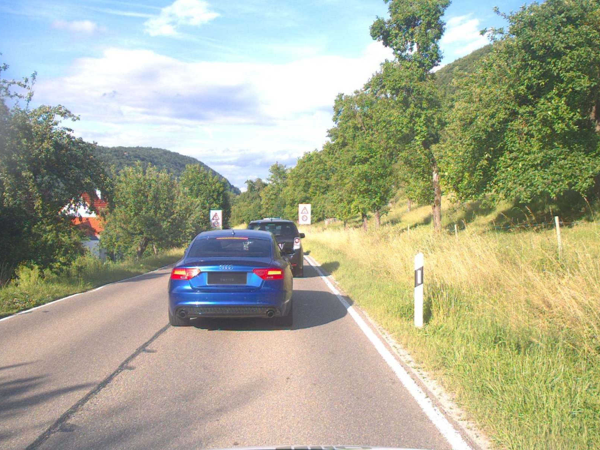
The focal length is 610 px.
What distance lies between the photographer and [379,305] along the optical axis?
10.6 m

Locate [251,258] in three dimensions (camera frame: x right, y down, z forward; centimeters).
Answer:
(-66, 43, 818)

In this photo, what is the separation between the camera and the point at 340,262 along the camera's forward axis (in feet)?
66.7

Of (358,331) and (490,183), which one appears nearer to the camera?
(358,331)

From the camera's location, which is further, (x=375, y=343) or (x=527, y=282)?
(x=527, y=282)

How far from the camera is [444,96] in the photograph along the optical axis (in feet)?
76.5

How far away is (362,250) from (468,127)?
6.07 metres

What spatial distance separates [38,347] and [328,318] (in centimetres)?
438

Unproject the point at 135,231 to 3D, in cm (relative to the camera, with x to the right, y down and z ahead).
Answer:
(-1113, 40, 4072)

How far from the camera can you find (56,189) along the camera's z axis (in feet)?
65.4

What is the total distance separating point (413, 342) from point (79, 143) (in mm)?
16999

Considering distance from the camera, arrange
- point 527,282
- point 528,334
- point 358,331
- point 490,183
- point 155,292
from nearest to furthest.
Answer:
point 528,334 → point 358,331 → point 527,282 → point 155,292 → point 490,183

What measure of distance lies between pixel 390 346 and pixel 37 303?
7.70 m

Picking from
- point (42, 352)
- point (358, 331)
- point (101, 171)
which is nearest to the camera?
point (42, 352)

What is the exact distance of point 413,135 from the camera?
76.2ft

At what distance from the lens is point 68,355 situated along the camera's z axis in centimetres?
705

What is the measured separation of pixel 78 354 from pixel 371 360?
3399mm

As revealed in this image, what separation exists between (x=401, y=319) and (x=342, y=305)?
2.04m

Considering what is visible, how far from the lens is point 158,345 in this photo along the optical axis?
757cm

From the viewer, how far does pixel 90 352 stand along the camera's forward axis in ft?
23.4

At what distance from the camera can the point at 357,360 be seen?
690 cm

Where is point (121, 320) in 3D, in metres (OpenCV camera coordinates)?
(-2.86, 1.46, 9.67)

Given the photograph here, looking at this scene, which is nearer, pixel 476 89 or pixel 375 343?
pixel 375 343
